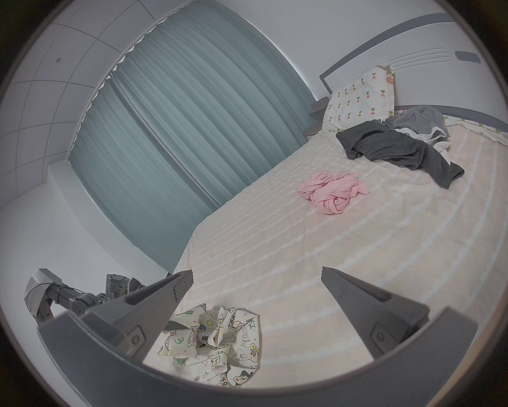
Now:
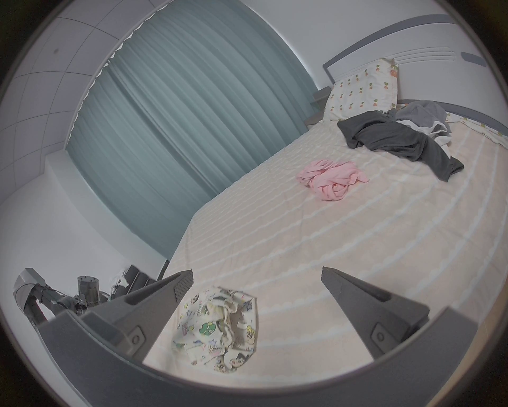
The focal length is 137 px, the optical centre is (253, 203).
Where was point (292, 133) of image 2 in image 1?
[292, 145]
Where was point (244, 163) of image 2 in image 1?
[245, 176]
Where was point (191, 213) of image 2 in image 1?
[193, 226]
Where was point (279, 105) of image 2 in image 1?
[278, 118]
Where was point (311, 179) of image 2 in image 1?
[312, 193]
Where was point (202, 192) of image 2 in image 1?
[204, 206]
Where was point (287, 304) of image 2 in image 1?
[291, 321]
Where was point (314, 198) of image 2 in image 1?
[316, 211]
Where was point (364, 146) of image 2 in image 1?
[364, 157]
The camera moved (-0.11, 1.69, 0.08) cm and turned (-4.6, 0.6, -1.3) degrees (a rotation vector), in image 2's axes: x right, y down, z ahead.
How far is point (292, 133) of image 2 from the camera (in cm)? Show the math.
In image 1: (292, 145)
Lens distortion: too large to triangulate
Depth ≈ 141.4 cm
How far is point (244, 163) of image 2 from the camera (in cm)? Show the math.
In image 1: (245, 176)
Lens distortion: small
With the camera's turn undone = (245, 176) rotated by (4.6, -0.6, 1.3) degrees = (244, 164)
Parallax in y = 164 − 163 = 1 px, too small to triangulate
Depth ≈ 151.0 cm
